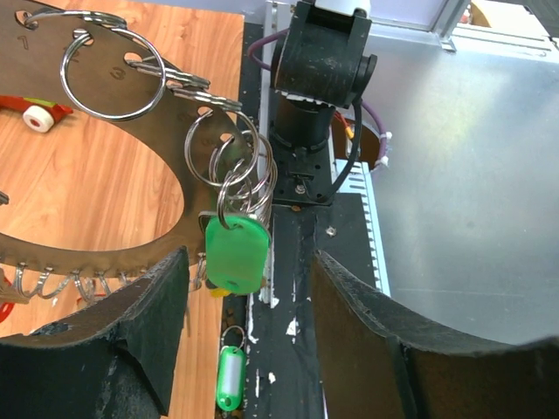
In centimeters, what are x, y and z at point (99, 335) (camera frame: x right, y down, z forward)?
(-3.3, 2.3, 6.6)

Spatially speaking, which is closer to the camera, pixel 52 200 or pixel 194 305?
pixel 194 305

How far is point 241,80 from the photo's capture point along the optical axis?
19.67 inches

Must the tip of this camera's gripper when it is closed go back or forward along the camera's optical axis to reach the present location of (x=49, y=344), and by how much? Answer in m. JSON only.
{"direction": "back", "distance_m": 0.093}

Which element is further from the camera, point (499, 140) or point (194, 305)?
point (499, 140)

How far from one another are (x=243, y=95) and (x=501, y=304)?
36.7 centimetres

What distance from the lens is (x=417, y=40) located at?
2.074 ft

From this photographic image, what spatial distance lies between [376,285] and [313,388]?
0.368ft

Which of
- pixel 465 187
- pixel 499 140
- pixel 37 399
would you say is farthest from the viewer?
pixel 499 140

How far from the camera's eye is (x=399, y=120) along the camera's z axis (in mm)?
503

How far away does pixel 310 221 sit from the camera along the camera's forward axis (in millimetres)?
383

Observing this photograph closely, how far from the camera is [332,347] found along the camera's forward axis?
109mm

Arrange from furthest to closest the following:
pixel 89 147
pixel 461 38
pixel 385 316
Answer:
pixel 461 38
pixel 89 147
pixel 385 316

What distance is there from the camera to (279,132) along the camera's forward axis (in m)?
0.415

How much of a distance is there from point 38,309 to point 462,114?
54.8cm

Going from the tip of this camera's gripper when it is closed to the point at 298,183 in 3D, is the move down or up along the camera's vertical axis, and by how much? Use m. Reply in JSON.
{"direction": "up", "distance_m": 0.046}

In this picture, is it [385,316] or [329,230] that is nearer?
[385,316]

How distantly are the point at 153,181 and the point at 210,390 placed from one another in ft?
0.683

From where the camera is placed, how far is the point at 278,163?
40.8cm

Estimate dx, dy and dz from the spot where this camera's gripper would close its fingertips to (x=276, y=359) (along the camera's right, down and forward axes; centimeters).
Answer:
(0.9, 10.2, 15.4)

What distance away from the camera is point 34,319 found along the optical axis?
28.3 centimetres

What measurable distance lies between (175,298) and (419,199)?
367 millimetres

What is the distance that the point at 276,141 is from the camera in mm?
420

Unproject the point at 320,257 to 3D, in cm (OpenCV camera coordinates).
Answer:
(1.4, 1.7, 13.8)

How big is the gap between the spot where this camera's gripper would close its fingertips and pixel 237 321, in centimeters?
19.1

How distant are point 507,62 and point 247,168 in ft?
2.173

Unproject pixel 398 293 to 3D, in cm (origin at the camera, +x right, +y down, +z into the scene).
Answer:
(10.9, 7.8, 35.6)
